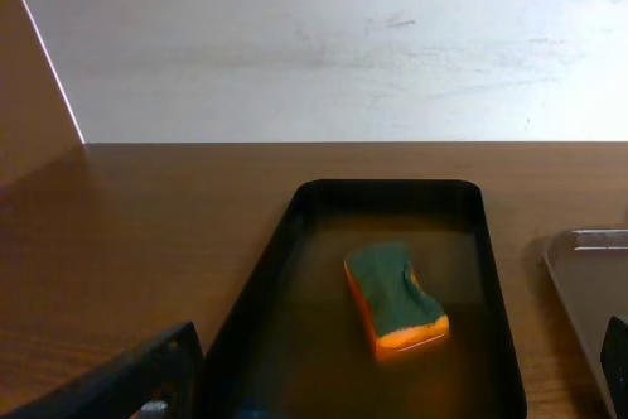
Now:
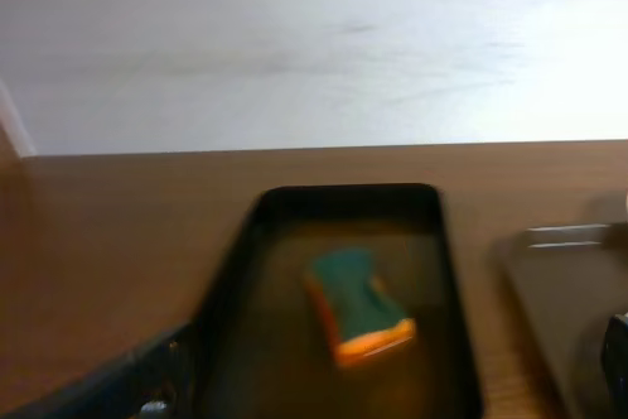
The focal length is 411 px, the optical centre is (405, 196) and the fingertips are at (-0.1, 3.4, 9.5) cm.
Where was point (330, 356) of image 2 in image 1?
[368, 349]
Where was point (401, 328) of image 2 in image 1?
[438, 325]
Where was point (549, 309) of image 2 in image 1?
[592, 314]
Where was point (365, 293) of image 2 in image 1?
[403, 288]
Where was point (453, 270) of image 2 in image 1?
[492, 269]
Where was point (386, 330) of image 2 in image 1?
[423, 326]
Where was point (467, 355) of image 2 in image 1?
[506, 355]
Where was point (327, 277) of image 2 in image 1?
[365, 270]
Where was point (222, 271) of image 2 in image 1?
[265, 260]
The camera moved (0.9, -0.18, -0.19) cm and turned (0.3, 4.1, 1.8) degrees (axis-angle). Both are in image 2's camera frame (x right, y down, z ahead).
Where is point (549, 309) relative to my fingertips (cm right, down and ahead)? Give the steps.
Same point in image 1: (592, 314)
Lens distortion: small, but the parallax is too slight for a reliable depth
Depth ≈ 32.4 cm
Right of the camera = (x - centre x) × depth / focal length = (549 - 405) × 32.4 / 411 = 11.4 cm
Down from the camera = (y - centre y) × depth / focal length = (309 - 196) × 32.4 / 411 = 8.9 cm
From the fingertips = (right, down, depth) - fingertips = (11.4, 8.9, 32.4) - (-0.1, 3.4, 9.5) = (11.5, 5.5, 22.9) cm
Between the fingers? no
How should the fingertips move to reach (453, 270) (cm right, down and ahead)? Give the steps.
Same point in image 1: (492, 269)
Lens distortion: small
With the camera's turn undone = (492, 269) rotated by (-0.3, -4.1, -1.8) degrees = (464, 268)
Disparity in x = 464 - 453 = 11 px
Pixels from centre = 464 - 405 = 59 px
Depth = (focal length × move right - pixels from centre × move ahead) / disparity = (411 × 0.9 - 59 × (-0.19)) / 11 = (369.9 - (-11.21)) / 11 = 381.11 / 11 = 34.6 cm
Right of the camera = (x - centre x) × depth / focal length = (453 - 405) × 34.6 / 411 = 4.0 cm
Down from the camera = (y - centre y) × depth / focal length = (270 - 196) × 34.6 / 411 = 6.2 cm
From the fingertips = (right, down, depth) - fingertips = (4.0, 6.2, 34.6) - (-0.1, 3.4, 9.5) = (4.1, 2.8, 25.1) cm
Between the fingers? no
